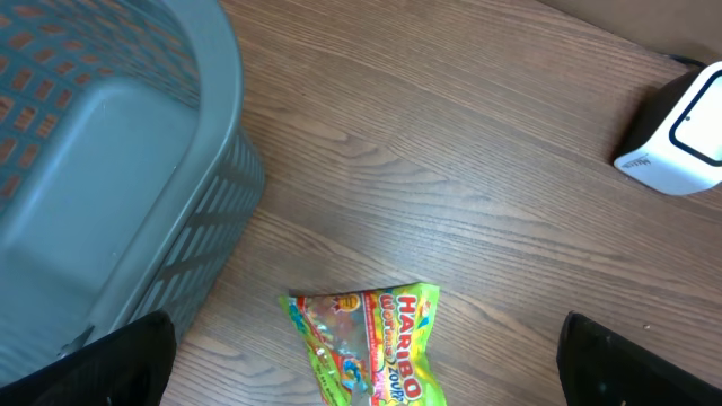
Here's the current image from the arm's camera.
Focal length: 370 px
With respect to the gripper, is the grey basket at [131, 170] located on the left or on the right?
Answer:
left
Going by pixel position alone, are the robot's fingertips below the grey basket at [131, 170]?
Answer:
yes
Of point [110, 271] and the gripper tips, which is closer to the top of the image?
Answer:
point [110, 271]
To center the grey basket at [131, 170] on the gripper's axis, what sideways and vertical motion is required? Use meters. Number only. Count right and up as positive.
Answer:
-0.278, -0.082
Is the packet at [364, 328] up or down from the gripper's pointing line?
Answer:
down
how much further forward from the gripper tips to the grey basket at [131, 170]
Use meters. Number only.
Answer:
0.334
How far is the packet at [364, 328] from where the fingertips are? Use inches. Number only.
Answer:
12.1
